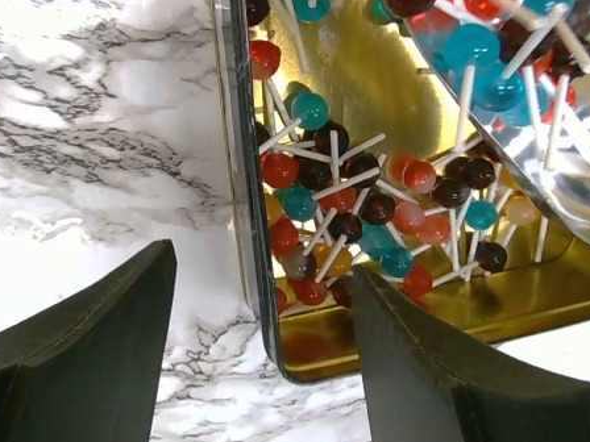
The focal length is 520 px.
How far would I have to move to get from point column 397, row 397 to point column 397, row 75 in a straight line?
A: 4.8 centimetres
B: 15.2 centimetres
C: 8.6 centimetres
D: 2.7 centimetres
B
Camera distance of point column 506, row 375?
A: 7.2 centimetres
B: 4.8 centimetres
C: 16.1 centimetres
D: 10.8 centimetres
A
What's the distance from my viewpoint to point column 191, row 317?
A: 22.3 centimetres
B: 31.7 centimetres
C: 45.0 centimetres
A
